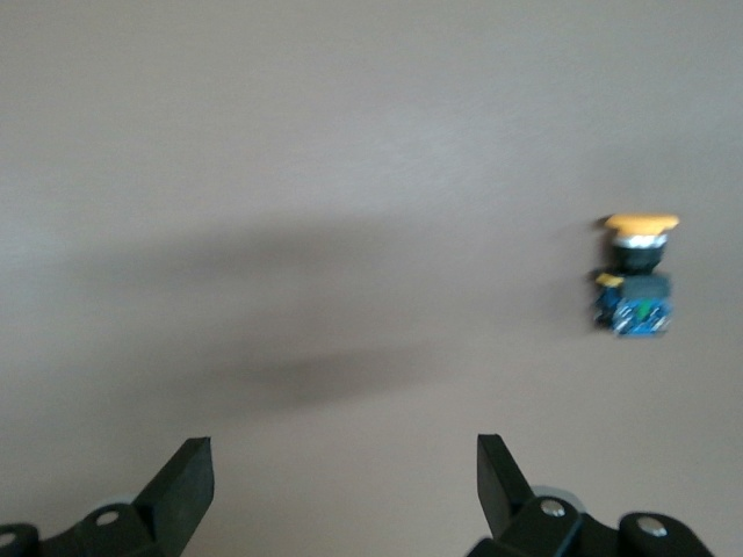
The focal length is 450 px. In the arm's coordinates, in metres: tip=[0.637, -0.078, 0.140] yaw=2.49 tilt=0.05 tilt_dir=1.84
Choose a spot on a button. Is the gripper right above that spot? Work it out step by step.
Button: at (637, 273)
Where the gripper would land: (348, 337)
Error right in the image ~ 0.192 m
Error up in the image ~ 0.042 m
Image right, in the arm's axes = (cos(yaw), sin(yaw)) = (cos(2.49), sin(2.49)) = (-0.795, 0.606)
Image up, in the arm's axes = (-sin(yaw), cos(yaw)) = (-0.606, -0.795)
Move = error right * image right + error up * image up = 0.192 * (-0.795, 0.606) + 0.042 * (-0.606, -0.795) = (-0.178, 0.083) m
Target = tip + move = (0.637, -0.078) + (-0.178, 0.083) = (0.459, 0.005) m
Distance to move = sqrt((-0.178)**2 + 0.083**2) = 0.196 m
Lined up (within 0.02 m)? 0.196 >= 0.02, so no
